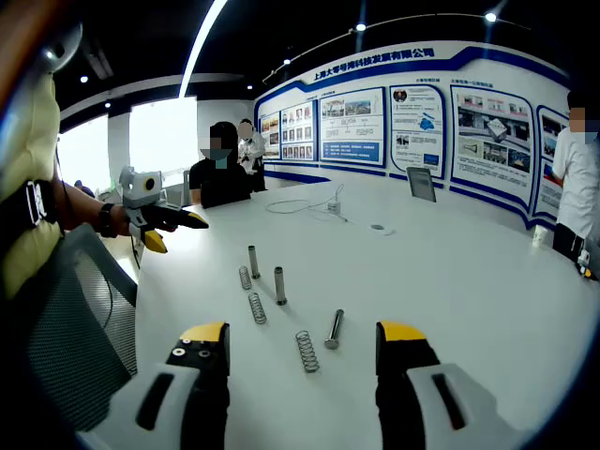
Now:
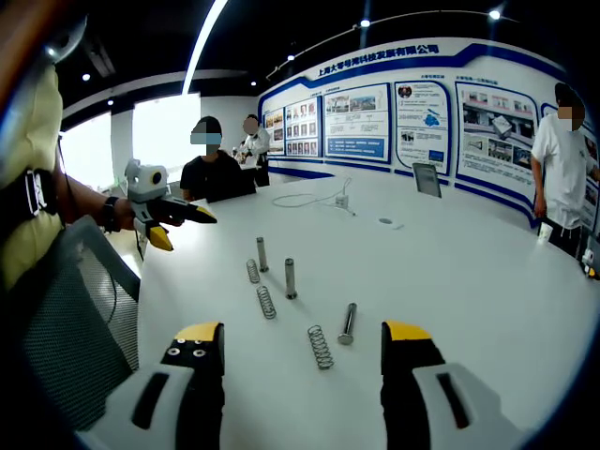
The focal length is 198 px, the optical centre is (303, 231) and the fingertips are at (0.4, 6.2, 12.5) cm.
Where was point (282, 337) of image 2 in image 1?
[272, 342]
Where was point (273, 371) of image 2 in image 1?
[263, 374]
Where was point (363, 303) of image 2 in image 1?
[350, 309]
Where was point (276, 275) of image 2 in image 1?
[266, 281]
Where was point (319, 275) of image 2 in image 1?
[308, 281]
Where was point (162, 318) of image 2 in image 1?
[158, 323]
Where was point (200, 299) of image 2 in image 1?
[195, 304]
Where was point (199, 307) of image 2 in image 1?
[194, 312]
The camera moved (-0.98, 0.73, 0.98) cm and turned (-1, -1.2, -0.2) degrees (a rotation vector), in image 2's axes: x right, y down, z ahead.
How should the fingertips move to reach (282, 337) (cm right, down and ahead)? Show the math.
In image 1: (272, 342)
Lens distortion: too large to triangulate
Depth by eye ≈ 19.8 cm
Right of the camera ≈ -2.3 cm
Down from the camera ≈ 11.9 cm
Offset = (right, down, depth) - fingertips = (-2.3, 11.9, 19.8) - (0.4, 6.2, 12.5) = (-2.7, 5.7, 7.3) cm
Between the fingers? no
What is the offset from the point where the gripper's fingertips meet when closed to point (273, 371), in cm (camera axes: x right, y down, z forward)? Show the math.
In image 1: (263, 374)
Lens distortion: too large to triangulate
Depth by eye ≈ 15.7 cm
Right of the camera ≈ -3.0 cm
Down from the camera ≈ 13.7 cm
Offset = (right, down, depth) - fingertips = (-3.0, 13.7, 15.7) - (0.4, 6.2, 12.5) = (-3.4, 7.5, 3.2) cm
Between the fingers? no
